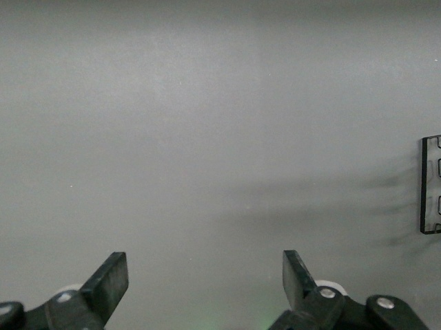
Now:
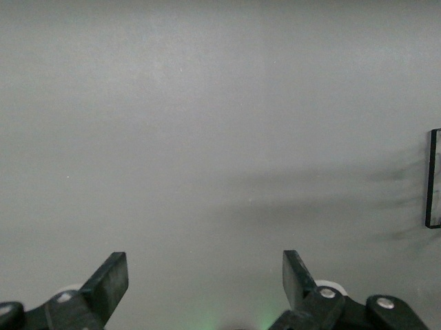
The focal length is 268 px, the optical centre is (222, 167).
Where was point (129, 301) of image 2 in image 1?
[131, 309]
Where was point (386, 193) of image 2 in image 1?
[381, 199]
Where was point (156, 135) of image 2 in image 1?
[157, 145]
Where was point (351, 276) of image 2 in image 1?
[349, 281]
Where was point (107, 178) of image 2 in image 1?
[109, 187]
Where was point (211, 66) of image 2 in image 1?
[209, 79]
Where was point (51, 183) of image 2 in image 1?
[54, 193]
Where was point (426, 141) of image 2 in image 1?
[417, 149]
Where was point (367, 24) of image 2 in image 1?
[357, 38]
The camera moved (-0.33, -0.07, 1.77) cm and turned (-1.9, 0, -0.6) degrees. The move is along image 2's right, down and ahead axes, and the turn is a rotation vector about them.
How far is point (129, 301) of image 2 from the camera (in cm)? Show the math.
In image 1: (131, 309)
Lens distortion: small
With the camera's turn undone = (131, 309) rotated by (1.9, 0, 0.6) degrees = (131, 297)
Parallax in y = 297 - 301 = -4 px, too small to triangulate
Estimated depth ≈ 64.1 cm
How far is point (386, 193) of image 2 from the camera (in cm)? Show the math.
In image 1: (381, 199)
Lens distortion: small
With the camera's turn undone = (381, 199) rotated by (1.9, 0, 0.6) degrees = (380, 192)
Parallax in x = 380 - 386 = -6 px, too small to triangulate
Estimated depth ≈ 59.0 cm
